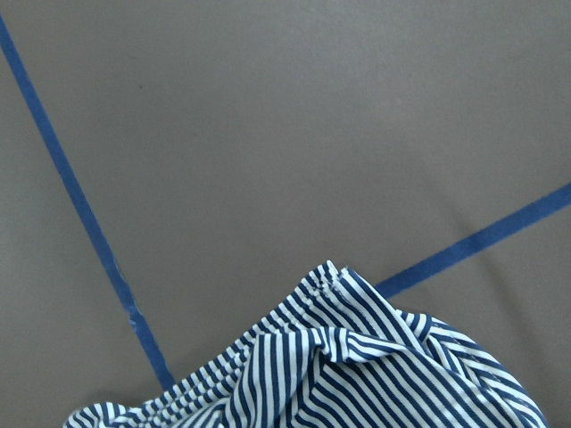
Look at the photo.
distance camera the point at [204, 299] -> approximately 0.252 m
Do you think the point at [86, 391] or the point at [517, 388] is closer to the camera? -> the point at [517, 388]
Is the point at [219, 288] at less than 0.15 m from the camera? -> no
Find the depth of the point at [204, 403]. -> approximately 0.225 m
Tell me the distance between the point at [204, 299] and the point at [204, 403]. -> approximately 0.058 m
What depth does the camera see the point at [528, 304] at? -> approximately 0.216 m
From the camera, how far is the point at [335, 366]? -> approximately 0.213 m
